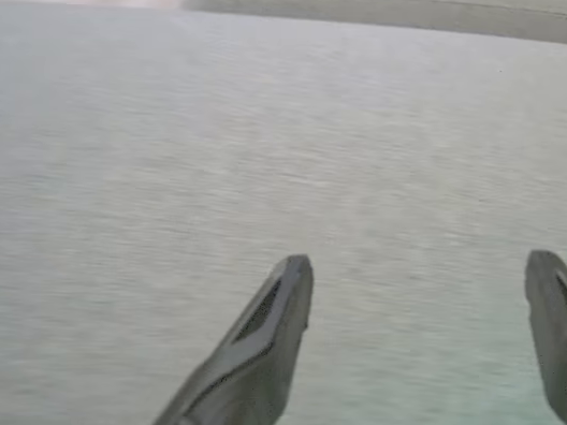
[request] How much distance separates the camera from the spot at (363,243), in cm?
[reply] 18.6 cm
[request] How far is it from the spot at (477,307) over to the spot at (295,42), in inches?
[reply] 8.2 in
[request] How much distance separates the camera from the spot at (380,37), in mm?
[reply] 315 mm
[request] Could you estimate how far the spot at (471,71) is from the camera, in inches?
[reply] 10.9 in
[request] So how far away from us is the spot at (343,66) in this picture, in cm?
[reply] 28.6 cm
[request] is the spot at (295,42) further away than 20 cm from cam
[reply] yep
